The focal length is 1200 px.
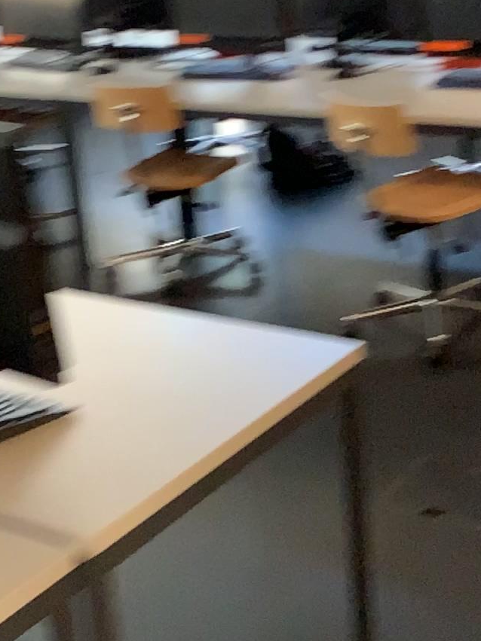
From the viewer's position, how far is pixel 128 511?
1.62 meters

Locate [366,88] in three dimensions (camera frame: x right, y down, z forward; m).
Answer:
(0.42, -0.78, 4.01)

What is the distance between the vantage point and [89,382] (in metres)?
2.05

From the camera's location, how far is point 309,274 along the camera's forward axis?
15.2ft

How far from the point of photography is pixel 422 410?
3.54 m

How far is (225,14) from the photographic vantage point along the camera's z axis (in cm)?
455

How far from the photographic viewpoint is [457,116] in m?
3.61

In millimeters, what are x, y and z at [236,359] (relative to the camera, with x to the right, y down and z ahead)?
(-7, 67, 2089)

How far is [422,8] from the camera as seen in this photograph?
4.17 metres

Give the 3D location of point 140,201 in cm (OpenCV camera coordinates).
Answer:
(-39, -46, 463)

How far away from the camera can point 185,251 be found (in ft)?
15.6

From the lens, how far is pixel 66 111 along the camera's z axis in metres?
4.40
